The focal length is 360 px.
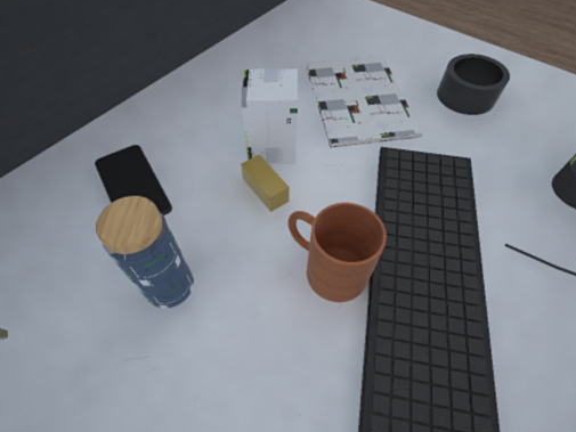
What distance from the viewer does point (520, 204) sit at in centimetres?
51.2

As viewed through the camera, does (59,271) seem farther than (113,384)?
Yes

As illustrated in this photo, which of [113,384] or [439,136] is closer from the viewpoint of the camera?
[113,384]

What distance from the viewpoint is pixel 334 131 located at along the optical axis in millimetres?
580

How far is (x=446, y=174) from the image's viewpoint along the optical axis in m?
0.520

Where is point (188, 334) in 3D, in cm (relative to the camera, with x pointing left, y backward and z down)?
(11.4, -40.1, 13.5)

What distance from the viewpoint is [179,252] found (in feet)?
1.228

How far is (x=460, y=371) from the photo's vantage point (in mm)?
371

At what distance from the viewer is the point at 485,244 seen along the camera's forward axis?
0.474m

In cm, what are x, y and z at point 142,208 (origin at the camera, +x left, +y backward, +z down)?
(13.3, -32.2, -0.7)

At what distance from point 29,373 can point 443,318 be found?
1.499 ft

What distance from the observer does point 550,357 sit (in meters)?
0.394

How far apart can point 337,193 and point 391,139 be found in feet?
0.465

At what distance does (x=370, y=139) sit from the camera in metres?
0.571

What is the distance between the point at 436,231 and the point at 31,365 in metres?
0.499

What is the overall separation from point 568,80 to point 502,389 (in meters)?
0.580
